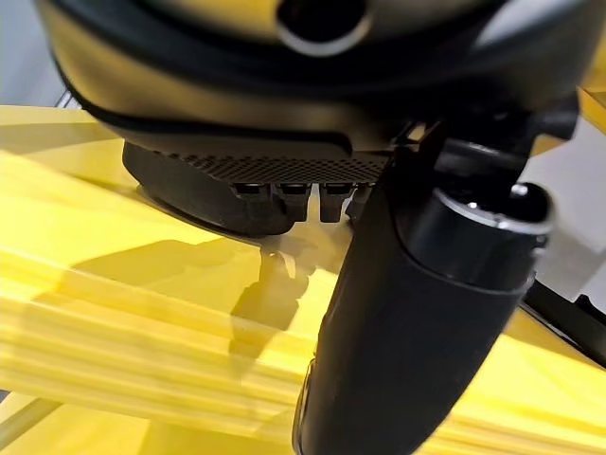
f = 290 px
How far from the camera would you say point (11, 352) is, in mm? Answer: In camera coordinates, point (11, 352) has a depth of 123 millimeters.
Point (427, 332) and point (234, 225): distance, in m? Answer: From point (427, 332) to point (234, 225) it is 0.167 meters.
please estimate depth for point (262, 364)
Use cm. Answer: In camera coordinates, point (262, 364) has a depth of 13.9 centimeters.
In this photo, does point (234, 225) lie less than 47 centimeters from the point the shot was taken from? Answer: Yes
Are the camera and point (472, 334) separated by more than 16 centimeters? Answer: No
